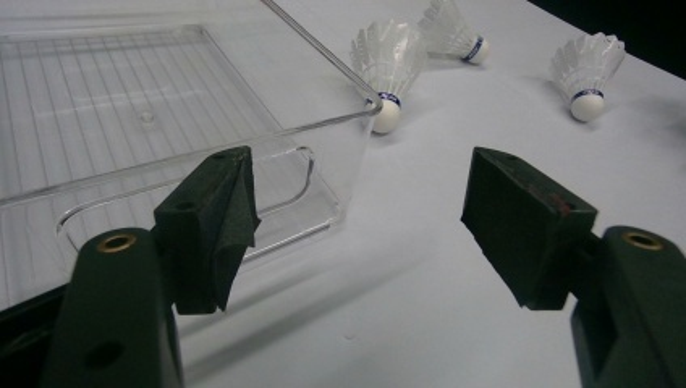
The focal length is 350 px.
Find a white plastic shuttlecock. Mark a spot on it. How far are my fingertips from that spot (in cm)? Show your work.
Where the fingertips would meet: pixel (359, 179), depth ≈ 10.8 cm
White plastic shuttlecock: pixel (586, 60), depth ≈ 33.1 cm
Forward = object depth - fingertip depth = 33.1 - 10.8 = 22.3 cm
Right of the fingertips ≈ 22.6 cm
Down from the fingertips ≈ -12.3 cm
Straight-line distance = √(forward² + right² + down²) = √(22.3² + 22.6² + (-12.3)²) = 34.0 cm
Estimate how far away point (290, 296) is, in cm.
16.4
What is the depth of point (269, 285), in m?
0.17
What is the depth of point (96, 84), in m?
0.24
